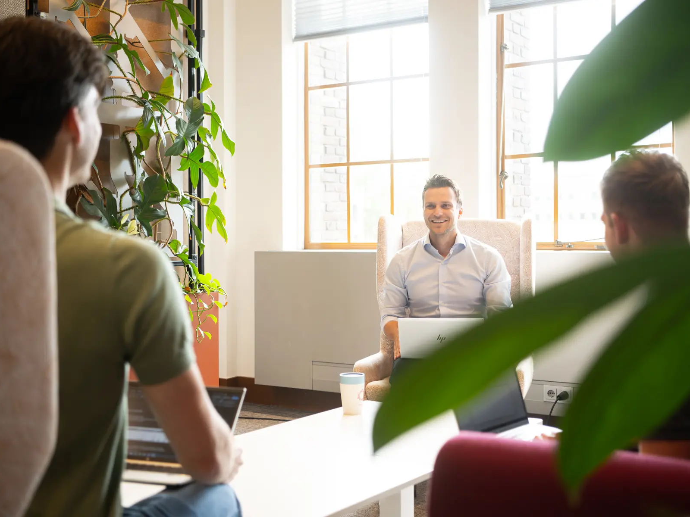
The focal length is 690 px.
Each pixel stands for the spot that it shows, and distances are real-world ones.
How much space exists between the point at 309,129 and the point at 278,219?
0.71 metres

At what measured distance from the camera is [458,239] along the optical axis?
3.42 metres

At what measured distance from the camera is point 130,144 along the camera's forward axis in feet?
11.6

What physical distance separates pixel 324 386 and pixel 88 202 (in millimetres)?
1972

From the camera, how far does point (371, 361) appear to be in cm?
308

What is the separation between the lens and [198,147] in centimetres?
377

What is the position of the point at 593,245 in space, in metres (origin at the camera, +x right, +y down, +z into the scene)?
(1.44, -0.08, 3.96)

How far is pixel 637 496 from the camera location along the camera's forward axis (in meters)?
0.81

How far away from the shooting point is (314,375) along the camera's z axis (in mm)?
4561

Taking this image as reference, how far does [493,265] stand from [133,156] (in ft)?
6.18

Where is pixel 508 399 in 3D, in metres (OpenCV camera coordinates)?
(0.50, 0.43, 2.10)

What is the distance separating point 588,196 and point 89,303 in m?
3.58

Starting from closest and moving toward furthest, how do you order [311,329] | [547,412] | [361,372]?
[361,372], [547,412], [311,329]

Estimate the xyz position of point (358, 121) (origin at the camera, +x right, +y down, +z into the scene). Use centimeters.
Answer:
(9, -97, 488)

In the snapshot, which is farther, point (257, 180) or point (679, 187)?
point (257, 180)

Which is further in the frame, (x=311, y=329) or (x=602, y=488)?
(x=311, y=329)

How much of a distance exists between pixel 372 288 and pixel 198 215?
3.82ft

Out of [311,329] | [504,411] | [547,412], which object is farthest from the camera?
[311,329]

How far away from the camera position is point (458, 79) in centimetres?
423

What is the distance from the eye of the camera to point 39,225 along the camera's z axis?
768mm

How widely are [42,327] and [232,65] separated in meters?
4.57

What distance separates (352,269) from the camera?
445 cm

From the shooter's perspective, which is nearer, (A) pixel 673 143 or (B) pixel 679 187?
(B) pixel 679 187
